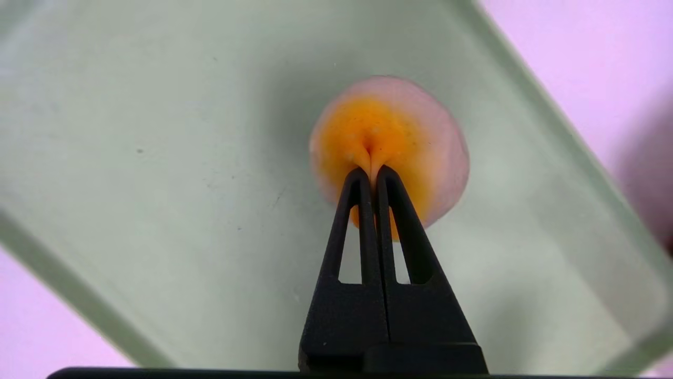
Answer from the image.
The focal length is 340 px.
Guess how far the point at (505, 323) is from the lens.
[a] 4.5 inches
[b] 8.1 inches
b
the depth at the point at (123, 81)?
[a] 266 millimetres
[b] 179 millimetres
b
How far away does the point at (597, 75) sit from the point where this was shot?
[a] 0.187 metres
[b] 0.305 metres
a
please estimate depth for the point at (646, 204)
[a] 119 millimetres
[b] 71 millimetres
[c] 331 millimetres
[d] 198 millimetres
d
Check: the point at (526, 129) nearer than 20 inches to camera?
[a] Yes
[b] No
a
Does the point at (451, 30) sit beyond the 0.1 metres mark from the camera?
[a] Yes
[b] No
a
